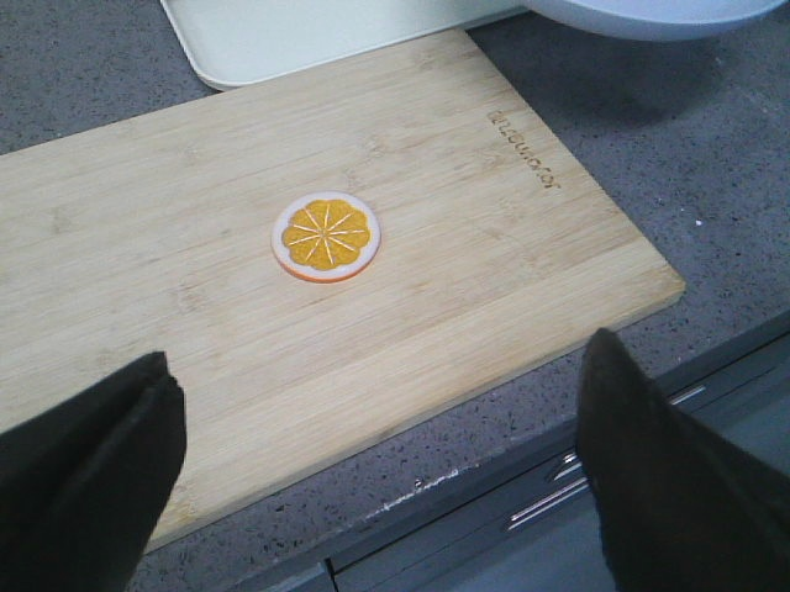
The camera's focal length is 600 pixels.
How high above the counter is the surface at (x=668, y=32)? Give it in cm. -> 7.5 cm
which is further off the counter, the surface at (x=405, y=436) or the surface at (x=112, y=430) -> The surface at (x=112, y=430)
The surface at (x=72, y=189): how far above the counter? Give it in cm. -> 1.6 cm
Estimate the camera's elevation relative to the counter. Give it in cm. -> 27.3 cm
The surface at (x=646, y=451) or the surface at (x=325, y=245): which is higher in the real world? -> The surface at (x=646, y=451)
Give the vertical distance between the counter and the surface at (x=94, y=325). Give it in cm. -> 1.5 cm
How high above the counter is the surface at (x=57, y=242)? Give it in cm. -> 1.6 cm
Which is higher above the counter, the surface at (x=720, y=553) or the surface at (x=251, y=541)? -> The surface at (x=720, y=553)
